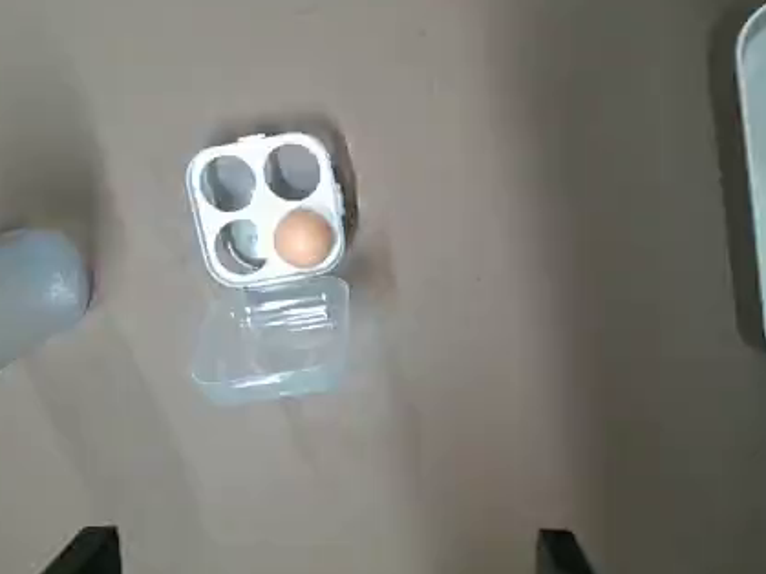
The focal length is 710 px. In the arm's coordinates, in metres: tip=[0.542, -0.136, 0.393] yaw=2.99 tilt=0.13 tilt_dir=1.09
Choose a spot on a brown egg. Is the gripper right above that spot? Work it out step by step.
Brown egg: pixel (304, 236)
Going straight down, the gripper lands at: (390, 246)
Gap right in the picture ≈ -0.057 m
Gap up in the picture ≈ 0.016 m
Picture right, in the arm's axes = (cos(yaw), sin(yaw)) = (cos(2.99), sin(2.99)) = (-0.989, 0.151)
Picture up, in the arm's axes = (-sin(yaw), cos(yaw)) = (-0.151, -0.989)
Move = gap right × picture right + gap up × picture up = -0.057 × (-0.989, 0.151) + 0.016 × (-0.151, -0.989) = (0.054, -0.024) m
Goal = tip + move = (0.542, -0.136) + (0.054, -0.024) = (0.596, -0.160) m
Distance to move = √(0.054² + (-0.024)²) = 0.059 m
Lined up (within 0.02 m)? 0.059 ≥ 0.02, so no
